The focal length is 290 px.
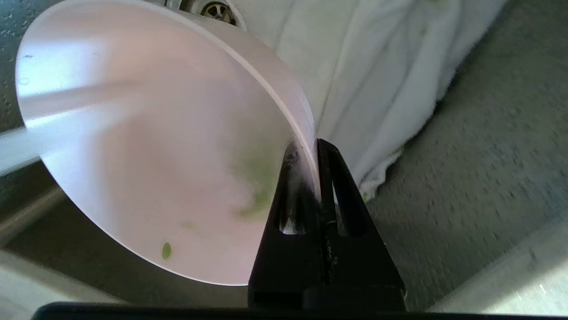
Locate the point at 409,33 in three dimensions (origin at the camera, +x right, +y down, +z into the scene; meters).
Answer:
(0.116, -0.119, 0.265)

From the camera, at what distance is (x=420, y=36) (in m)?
0.264

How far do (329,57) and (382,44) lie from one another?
0.052 m

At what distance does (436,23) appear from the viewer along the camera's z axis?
10.07 inches

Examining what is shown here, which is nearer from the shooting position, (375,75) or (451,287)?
(451,287)

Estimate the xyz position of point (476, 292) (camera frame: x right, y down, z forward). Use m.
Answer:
(0.114, 0.079, 0.168)

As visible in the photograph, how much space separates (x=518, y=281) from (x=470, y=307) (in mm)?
34

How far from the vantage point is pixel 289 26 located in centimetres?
29.5

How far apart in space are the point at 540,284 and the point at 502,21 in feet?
0.715

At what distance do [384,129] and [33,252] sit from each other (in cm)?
41.5

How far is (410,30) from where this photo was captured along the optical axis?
0.264 m

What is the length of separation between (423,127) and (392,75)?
7.0 centimetres

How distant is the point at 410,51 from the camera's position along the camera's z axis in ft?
0.892

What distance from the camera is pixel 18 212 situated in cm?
32.3

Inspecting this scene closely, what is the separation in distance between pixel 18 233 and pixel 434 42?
483 mm

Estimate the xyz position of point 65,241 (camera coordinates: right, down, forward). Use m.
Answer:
(-0.259, 0.094, 0.331)

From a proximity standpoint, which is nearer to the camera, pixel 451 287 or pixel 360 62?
pixel 451 287

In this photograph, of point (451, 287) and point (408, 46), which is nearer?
point (451, 287)

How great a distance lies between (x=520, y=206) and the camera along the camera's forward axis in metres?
0.162

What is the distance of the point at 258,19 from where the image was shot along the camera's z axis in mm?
302

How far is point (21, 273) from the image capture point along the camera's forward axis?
311mm
